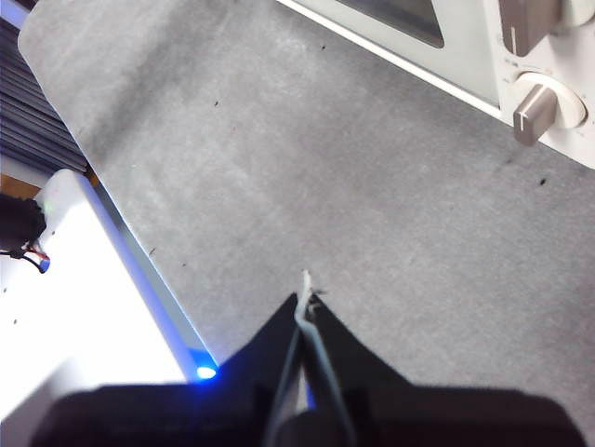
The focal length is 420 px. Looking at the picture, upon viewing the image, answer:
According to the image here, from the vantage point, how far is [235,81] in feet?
1.38

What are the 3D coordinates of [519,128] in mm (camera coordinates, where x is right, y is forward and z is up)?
(103, 203, 45)

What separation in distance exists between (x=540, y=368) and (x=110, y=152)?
462 mm

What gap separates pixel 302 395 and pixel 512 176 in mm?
194

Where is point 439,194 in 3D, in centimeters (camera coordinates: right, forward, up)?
(9.4, 29.4, 2.0)

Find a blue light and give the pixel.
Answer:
(200, 373)

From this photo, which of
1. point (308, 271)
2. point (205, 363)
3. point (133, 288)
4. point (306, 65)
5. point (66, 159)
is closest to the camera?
point (308, 271)

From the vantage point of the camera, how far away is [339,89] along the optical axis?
1.177ft

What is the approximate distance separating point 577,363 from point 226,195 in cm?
28.9

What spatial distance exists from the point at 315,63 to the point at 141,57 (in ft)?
0.82

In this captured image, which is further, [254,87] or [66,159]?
[66,159]

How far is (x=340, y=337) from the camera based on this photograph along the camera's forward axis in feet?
0.32

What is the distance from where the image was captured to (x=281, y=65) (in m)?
0.40

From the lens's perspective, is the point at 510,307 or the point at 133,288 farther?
the point at 133,288

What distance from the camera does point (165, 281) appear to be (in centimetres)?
38.8

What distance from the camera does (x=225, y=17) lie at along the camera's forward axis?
0.46m

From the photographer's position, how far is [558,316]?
9.55 inches

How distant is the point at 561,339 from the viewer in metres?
0.24
